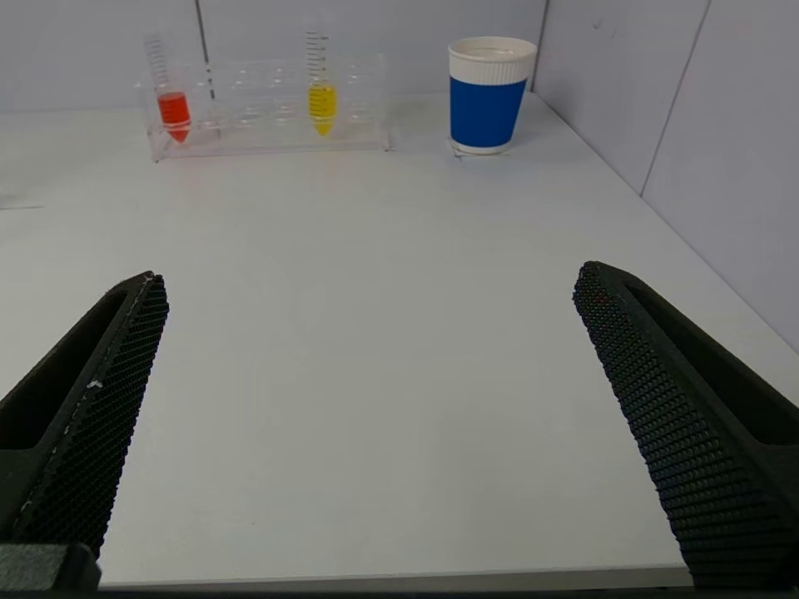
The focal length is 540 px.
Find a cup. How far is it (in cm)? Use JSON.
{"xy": [489, 61], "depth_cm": 45.8}
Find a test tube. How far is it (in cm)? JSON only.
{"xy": [171, 98], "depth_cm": 52.0}
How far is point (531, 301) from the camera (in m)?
0.341
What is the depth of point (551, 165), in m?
0.498
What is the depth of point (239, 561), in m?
0.217
